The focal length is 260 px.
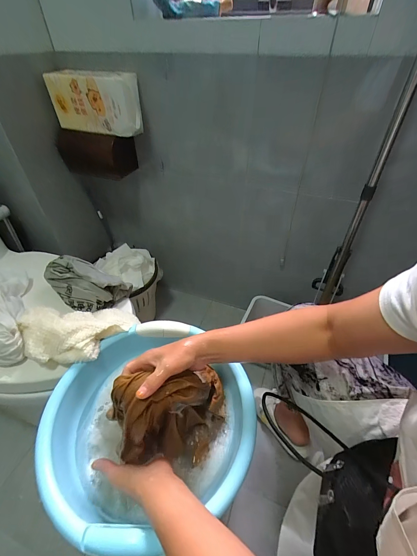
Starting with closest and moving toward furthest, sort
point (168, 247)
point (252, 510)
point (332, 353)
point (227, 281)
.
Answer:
point (332, 353)
point (252, 510)
point (168, 247)
point (227, 281)

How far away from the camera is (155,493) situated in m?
0.34

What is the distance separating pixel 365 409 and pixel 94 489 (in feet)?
1.54

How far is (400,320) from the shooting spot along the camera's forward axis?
271mm

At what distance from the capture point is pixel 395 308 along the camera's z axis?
0.894 feet

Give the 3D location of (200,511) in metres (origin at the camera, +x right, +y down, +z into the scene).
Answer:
(-0.010, 0.278, 0.315)

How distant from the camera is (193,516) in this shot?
30.5 cm

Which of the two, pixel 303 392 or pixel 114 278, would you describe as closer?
pixel 303 392

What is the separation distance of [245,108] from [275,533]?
3.858ft

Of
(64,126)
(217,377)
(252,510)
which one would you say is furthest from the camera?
(64,126)

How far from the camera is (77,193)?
90.7 cm

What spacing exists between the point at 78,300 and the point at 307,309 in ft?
1.56

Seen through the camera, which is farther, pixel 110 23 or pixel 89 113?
pixel 110 23

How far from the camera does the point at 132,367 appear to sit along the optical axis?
1.333 ft

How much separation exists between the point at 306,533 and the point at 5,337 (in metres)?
0.65

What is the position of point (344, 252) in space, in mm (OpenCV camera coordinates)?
(357, -68, 696)

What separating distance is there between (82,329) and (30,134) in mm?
591

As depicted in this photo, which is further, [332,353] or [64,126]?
[64,126]

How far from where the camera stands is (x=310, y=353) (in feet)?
1.26

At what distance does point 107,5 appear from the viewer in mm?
737

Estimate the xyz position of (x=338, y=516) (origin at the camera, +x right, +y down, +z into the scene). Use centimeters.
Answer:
(15.1, 27.8, 30.8)

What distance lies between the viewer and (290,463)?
75.8cm

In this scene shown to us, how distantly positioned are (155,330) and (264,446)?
53.2 centimetres
